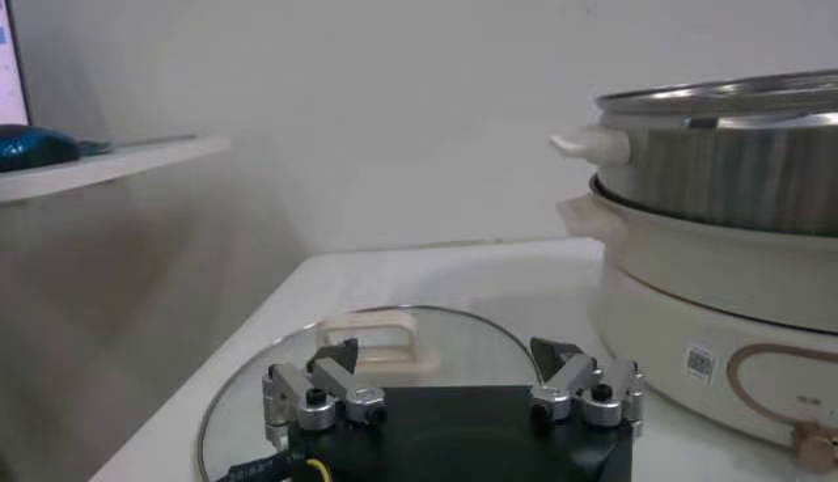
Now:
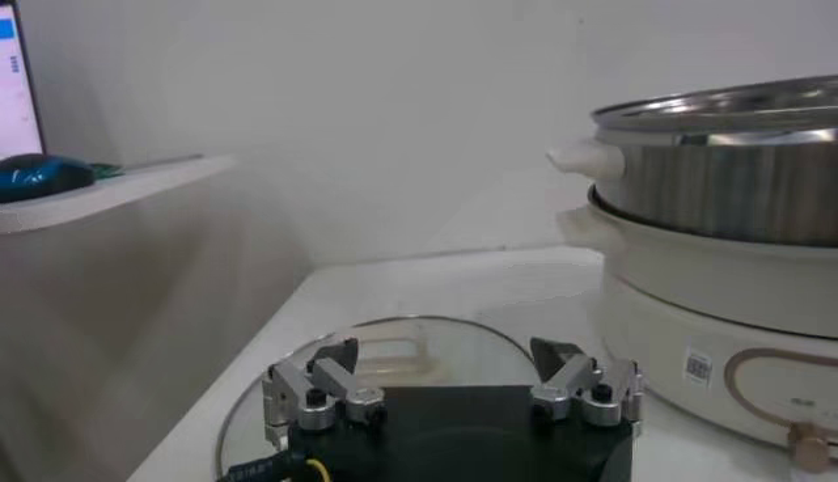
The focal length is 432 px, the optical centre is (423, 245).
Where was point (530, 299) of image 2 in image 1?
[527, 291]
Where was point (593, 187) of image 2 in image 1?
[596, 176]
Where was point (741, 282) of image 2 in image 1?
[748, 273]
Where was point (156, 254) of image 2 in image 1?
[146, 237]
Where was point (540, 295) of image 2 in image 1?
[536, 287]
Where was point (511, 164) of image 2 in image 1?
[510, 154]
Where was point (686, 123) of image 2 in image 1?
[695, 105]
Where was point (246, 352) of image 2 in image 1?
[235, 338]
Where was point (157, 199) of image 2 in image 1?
[148, 181]
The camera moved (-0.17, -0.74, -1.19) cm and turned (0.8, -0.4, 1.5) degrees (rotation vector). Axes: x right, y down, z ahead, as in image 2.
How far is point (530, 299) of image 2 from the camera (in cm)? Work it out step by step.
In image 1: (527, 291)
Lens distortion: small
Corrected for the turn = (527, 291) rotated by (-0.8, 0.4, -1.5) degrees = (532, 294)
Shift in y = 294 - 299 = -5 px, too small to triangulate
Depth by eye ≈ 53.6 cm
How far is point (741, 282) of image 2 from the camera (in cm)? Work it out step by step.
In image 1: (748, 273)
Lens distortion: small
Corrected for the turn = (748, 273) rotated by (-0.8, 0.4, -1.5) degrees = (754, 271)
Shift in x = 754 - 741 = 13 px
Pixels from centre = 754 - 423 = 331 px
Depth = (focal length * move right - pixels from centre * move ahead) / shift = (432 * (-0.17) - 331 * (-1.19)) / 13 = (-73.44 - (-393.89)) / 13 = 320.45 / 13 = 24.6 cm
